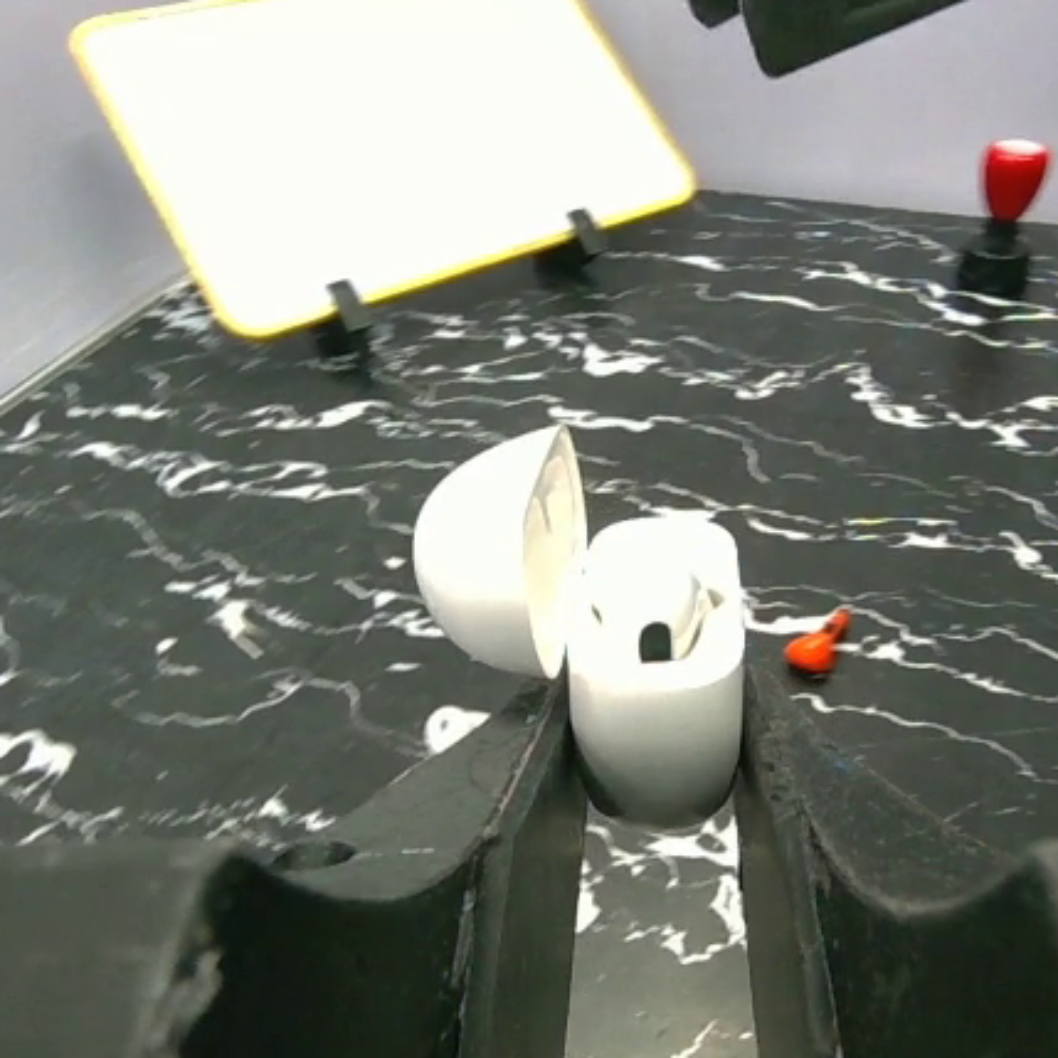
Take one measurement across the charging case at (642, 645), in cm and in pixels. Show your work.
Real size ≈ 4.6 cm
Edge pixels: (475, 457), (737, 753)
Apparent size = √((737 − 475)² + (753 − 457)²) = 395 px
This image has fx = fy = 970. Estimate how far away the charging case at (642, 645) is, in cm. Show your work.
Depth = focal length × real size / apparent size = 970 × 4.6 / 395 = 11.3 cm
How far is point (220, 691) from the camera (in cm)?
34.7
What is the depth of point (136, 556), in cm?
40.5
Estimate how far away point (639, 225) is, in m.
0.637
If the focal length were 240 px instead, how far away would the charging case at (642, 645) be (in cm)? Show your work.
Depth = focal length × real size / apparent size = 240 × 4.6 / 395 = 2.8 cm
